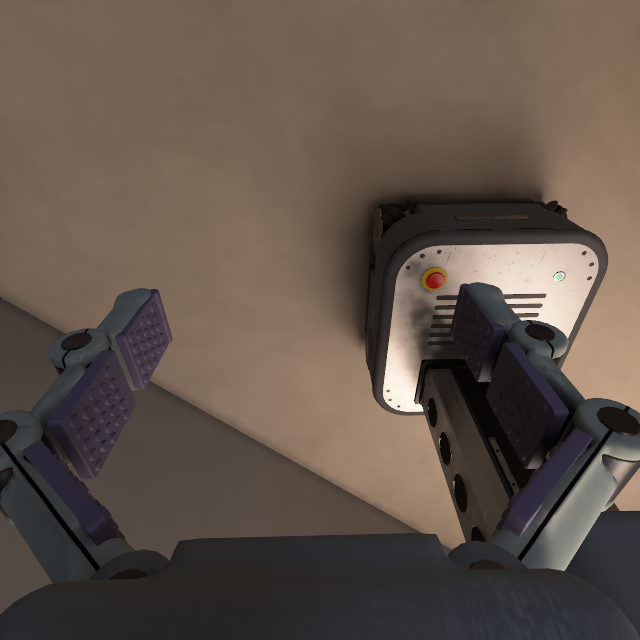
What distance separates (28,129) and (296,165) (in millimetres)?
543

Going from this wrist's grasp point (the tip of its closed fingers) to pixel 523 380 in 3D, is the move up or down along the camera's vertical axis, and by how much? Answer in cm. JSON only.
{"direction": "down", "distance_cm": 1.9}

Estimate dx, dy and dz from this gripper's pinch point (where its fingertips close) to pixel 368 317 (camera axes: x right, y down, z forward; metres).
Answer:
(0.122, -0.003, 0.778)

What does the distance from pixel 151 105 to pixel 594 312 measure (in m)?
1.204

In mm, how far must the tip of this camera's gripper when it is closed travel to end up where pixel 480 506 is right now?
549

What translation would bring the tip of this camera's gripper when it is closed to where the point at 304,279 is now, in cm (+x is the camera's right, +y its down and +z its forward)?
(-3.6, -10.1, 82.7)

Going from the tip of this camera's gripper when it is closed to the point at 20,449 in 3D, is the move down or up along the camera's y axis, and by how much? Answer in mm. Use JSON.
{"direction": "down", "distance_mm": 30}

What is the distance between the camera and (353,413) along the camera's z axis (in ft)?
4.127

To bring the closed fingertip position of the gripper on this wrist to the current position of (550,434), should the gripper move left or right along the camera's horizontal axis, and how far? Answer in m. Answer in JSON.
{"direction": "right", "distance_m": 0.058}

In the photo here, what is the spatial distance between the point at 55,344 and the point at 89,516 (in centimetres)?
5.8

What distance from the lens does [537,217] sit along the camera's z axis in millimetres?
707

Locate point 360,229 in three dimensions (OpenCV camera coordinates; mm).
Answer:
(96, -215, 894)

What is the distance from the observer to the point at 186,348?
1.087m

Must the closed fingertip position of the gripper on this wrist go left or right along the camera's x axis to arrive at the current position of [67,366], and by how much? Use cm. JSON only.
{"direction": "left", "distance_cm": 6.4}

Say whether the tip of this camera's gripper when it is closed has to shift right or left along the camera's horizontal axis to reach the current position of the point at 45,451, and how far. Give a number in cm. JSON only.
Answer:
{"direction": "left", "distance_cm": 5.3}

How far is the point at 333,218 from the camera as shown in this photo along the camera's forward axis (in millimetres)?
877

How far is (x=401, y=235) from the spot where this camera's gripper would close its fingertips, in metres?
0.596

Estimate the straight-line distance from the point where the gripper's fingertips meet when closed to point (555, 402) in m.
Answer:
0.082

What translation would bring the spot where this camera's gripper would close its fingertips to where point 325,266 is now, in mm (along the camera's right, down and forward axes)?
(17, -131, 807)

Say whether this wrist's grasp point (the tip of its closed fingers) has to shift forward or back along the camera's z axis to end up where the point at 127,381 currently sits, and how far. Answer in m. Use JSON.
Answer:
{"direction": "back", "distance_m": 0.021}
